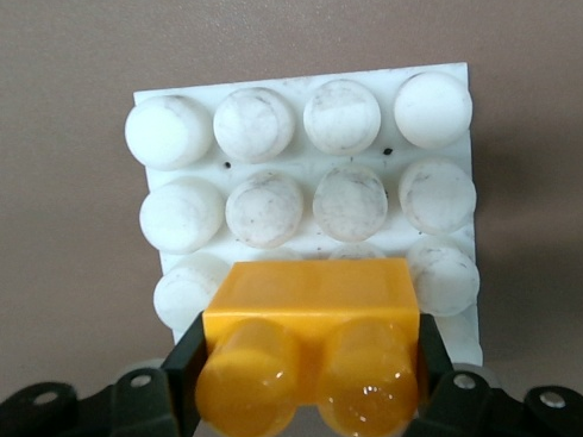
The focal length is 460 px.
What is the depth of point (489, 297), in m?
0.194
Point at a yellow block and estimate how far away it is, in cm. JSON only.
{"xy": [311, 332], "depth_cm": 13.1}
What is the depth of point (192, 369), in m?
0.128
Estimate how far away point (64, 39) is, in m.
0.180
